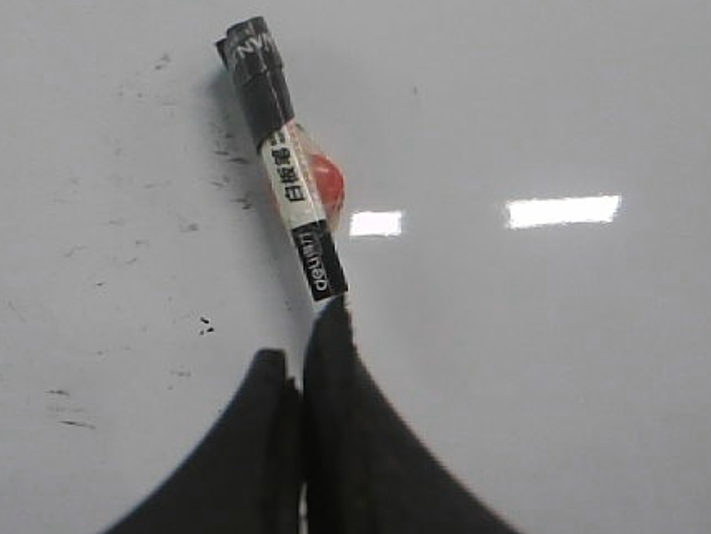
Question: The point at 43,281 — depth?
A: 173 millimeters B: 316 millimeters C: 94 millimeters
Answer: B

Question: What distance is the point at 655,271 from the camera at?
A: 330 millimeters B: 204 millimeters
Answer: A

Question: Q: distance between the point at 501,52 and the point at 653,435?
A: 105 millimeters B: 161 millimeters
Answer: B

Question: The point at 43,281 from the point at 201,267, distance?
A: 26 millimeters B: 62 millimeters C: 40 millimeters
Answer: B

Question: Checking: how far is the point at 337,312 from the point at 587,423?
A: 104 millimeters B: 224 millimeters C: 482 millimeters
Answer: B

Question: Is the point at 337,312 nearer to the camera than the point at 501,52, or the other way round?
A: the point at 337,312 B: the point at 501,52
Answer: A

